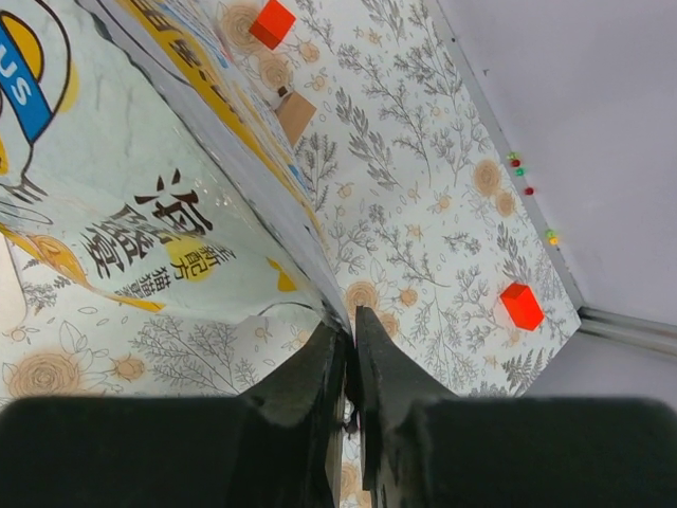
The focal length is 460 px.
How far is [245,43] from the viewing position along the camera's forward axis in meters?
0.383

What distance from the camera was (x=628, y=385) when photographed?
0.517m

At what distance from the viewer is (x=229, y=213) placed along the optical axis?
5.74 inches

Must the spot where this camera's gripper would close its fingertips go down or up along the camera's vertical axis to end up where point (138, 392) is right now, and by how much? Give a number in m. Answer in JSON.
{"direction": "down", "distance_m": 0.090}

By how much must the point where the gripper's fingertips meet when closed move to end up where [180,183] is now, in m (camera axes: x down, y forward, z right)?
(-0.042, -0.002, -0.054)

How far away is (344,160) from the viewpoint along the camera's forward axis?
43.0cm

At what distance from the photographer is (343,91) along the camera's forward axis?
42.4 centimetres

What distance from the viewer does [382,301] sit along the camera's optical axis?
1.505 feet

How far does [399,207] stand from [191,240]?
1.046 feet

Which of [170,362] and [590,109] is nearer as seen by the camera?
[170,362]

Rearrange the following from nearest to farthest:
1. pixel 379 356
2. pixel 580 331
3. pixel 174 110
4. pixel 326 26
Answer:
pixel 379 356 → pixel 174 110 → pixel 326 26 → pixel 580 331

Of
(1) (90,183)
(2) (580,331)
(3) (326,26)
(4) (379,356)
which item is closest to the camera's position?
(4) (379,356)

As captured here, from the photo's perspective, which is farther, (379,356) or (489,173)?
(489,173)

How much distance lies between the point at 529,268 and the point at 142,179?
49.4 cm

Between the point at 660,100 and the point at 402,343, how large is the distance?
12.49 inches

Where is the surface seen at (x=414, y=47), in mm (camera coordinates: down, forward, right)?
(-206, 454, 76)

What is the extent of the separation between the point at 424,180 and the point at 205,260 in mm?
339

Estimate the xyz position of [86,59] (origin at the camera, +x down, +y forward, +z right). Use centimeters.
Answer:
(-5.8, 13.8, -7.5)

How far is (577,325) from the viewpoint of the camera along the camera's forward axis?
59.0cm

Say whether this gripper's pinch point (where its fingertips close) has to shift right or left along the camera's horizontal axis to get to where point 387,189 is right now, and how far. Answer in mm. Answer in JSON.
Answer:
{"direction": "right", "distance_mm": 44}

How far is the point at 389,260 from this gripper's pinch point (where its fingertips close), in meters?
0.314

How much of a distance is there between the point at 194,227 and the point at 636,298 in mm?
565

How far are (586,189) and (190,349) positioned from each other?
1.434ft

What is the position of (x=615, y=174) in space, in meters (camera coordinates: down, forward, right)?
(-0.081, 0.450, 0.280)

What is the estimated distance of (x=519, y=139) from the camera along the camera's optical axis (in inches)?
20.46

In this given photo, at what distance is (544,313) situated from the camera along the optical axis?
22.08 inches

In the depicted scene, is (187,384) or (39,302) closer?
(39,302)
